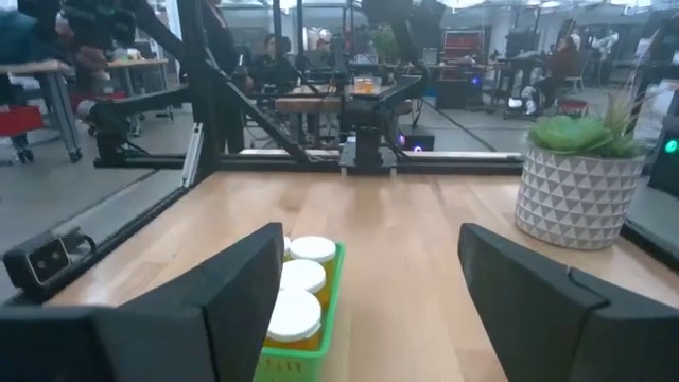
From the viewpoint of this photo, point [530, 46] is 406.2 centimeters away.
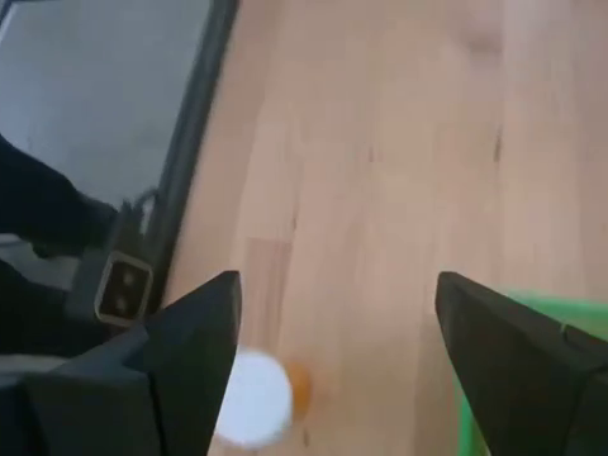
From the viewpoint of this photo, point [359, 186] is 29.8 centimeters away.
